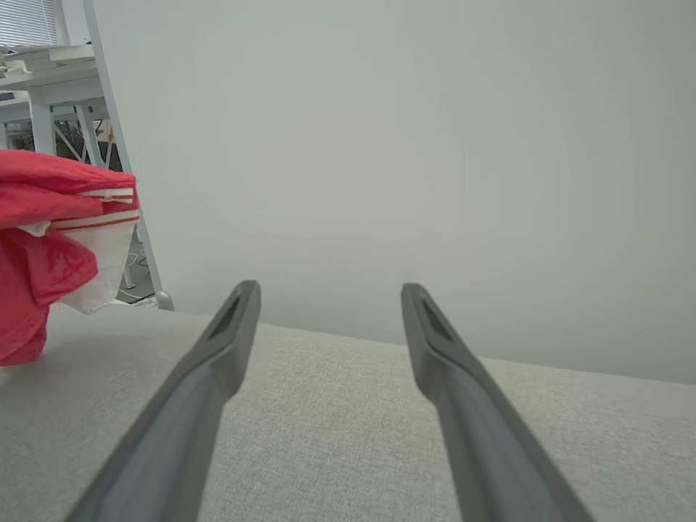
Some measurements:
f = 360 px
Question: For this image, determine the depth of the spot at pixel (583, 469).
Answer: 0.250m.

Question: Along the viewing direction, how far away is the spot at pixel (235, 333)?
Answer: 0.085m.

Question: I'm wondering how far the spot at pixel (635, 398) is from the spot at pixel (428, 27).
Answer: 0.457m.

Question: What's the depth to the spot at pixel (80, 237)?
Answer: 0.291m.

